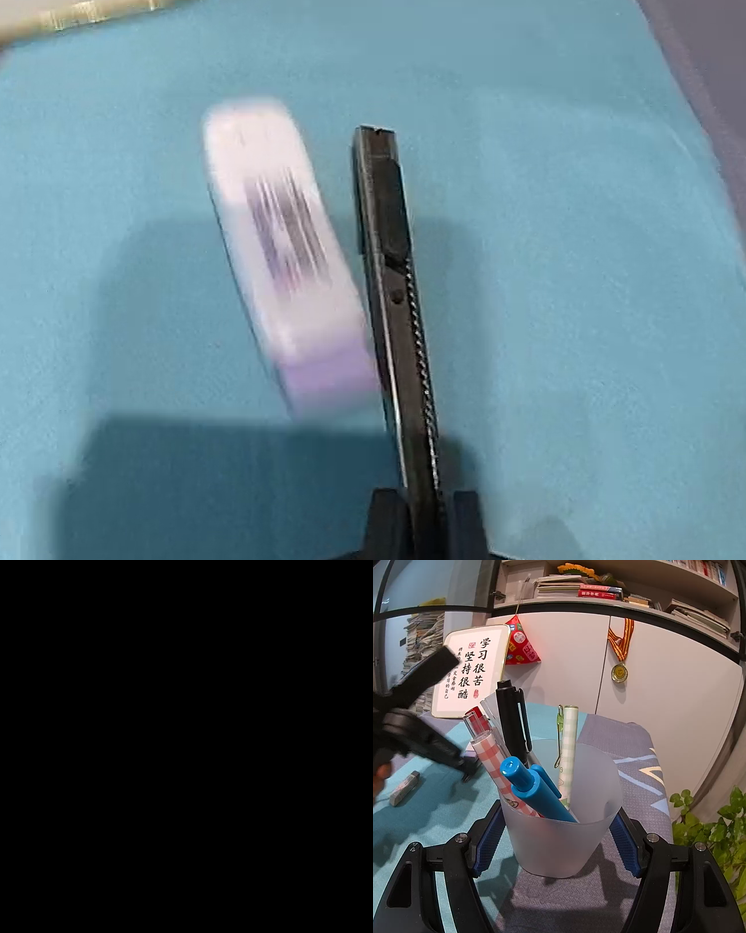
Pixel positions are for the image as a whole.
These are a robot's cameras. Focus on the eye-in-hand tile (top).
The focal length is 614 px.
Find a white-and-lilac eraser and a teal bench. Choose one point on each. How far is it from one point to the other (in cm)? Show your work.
White-and-lilac eraser: pixel (287, 265), depth ≈ 12.7 cm
Teal bench: pixel (582, 224), depth ≈ 17.2 cm
Offset across the image ≈ 7.7 cm
Depth offset = 17.2 - 12.7 = 4.5 cm
Distance = sqrt(offset across the image^2 + depth offset^2) = sqrt(7.7^2 + 4.5^2) = 8.9 cm
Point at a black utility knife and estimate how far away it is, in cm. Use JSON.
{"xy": [397, 314], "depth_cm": 13.1}
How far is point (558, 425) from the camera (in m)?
0.146
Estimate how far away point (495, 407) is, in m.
0.144
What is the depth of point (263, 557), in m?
0.118
